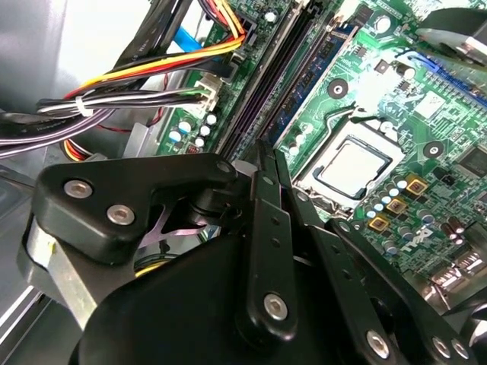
What gripper opening do I need for the square metal-capped processor at (351,163), in cm? Roughly is fine. Return JSON.
=> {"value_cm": 6}
